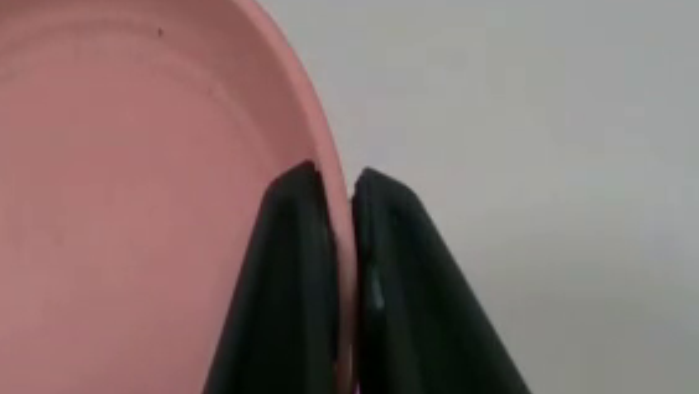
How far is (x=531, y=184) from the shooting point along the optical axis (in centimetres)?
32.2

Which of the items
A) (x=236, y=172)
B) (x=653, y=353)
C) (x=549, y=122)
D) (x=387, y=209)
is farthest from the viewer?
(x=549, y=122)

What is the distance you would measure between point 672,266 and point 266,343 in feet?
0.752

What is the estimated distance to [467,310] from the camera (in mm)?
94

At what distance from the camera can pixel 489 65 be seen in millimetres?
371

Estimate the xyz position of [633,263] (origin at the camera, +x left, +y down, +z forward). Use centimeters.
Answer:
(-9.7, 2.4, 28.9)

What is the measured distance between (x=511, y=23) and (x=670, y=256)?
0.146 m

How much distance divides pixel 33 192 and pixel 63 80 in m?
0.024

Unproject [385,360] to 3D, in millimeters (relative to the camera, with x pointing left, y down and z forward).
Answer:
(-4, 18, 90)

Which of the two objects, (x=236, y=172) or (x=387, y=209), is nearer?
(x=387, y=209)

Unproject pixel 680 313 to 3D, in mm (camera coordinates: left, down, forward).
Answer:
(-107, 38, 273)

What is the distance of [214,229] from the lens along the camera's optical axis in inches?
5.48

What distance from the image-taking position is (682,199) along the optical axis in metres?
0.301

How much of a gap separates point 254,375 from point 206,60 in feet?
0.248

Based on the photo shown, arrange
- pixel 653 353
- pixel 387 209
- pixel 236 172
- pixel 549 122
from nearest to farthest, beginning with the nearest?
1. pixel 387 209
2. pixel 236 172
3. pixel 653 353
4. pixel 549 122

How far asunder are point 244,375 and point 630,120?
278 mm

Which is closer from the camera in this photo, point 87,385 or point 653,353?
point 87,385

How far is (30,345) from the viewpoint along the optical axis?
0.152 metres

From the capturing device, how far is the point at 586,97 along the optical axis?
34.4 cm

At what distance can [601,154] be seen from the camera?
1.060 ft

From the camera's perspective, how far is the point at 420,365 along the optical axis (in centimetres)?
8.9

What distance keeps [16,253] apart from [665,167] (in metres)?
0.241

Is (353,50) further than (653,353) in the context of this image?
Yes
